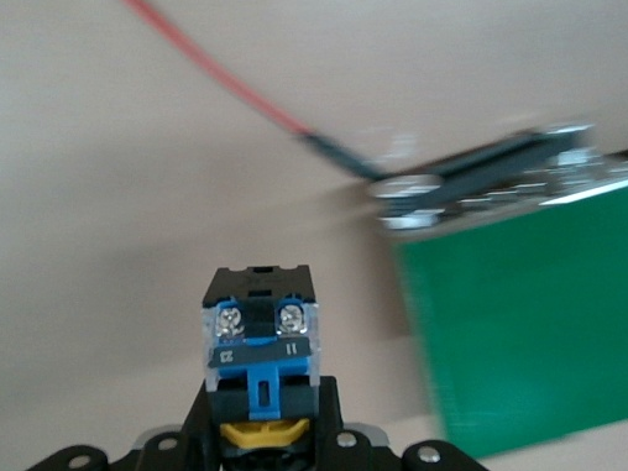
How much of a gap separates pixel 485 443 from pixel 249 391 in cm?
22.2

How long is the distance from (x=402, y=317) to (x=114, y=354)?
0.200 m

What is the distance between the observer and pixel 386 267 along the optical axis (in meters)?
0.322

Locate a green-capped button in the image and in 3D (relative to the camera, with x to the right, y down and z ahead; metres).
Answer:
(258,334), at (-0.015, 0.026, 0.127)

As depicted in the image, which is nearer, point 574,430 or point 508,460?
point 574,430

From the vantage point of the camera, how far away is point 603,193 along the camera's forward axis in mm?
242

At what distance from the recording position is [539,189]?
25.1cm

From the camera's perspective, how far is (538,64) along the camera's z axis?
28.5 cm

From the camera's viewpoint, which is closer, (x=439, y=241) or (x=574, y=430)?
(x=439, y=241)

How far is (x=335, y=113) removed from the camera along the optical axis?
11.18 inches

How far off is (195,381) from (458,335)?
184 mm

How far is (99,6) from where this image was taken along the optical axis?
0.828 feet

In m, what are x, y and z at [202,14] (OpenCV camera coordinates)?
(-0.062, -0.122, 0.259)

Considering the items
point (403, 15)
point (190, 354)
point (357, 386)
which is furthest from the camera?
point (357, 386)

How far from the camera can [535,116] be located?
29.6cm

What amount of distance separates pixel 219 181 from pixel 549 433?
24.9 centimetres

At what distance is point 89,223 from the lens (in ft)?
0.961

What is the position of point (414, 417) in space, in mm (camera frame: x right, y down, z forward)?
(76, 138, 368)
